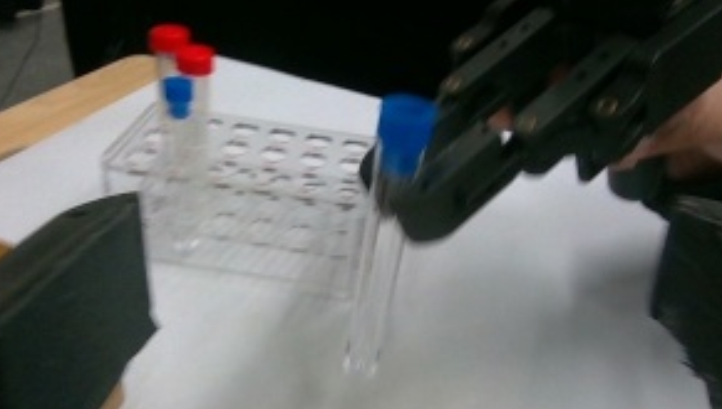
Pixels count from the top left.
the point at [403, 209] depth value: 16 cm
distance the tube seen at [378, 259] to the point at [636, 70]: 10 cm
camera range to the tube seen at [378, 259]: 18 cm
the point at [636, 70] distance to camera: 16 cm
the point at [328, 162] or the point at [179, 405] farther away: the point at [328, 162]
